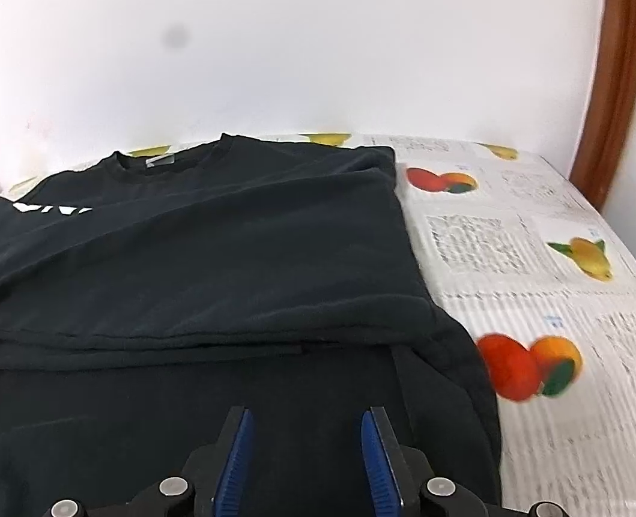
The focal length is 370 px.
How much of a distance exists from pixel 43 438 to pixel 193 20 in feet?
1.541

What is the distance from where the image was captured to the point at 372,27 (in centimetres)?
40.3

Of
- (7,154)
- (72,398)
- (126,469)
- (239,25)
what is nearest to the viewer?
(126,469)

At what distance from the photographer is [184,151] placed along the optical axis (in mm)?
440

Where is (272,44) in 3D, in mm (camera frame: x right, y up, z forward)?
(-54, 276, 415)

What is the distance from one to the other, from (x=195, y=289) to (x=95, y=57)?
1.342 feet

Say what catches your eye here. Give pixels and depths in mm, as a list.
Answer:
- black sweatshirt [191,274]: 252 mm
- fruit-print cloth [600,346]: 212 mm

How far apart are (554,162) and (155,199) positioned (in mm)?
576

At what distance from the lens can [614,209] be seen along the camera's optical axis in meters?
0.451

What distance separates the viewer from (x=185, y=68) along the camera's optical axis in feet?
1.387

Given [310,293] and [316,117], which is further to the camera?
[316,117]

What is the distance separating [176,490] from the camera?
0.065 meters

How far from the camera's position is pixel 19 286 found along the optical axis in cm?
23.5

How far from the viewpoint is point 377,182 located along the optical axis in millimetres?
315

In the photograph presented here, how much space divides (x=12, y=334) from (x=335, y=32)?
0.470 metres

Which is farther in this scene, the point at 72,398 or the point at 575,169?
the point at 575,169

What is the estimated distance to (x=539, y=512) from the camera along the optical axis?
5.6 centimetres

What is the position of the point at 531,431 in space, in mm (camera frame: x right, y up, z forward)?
(125, -94, 170)
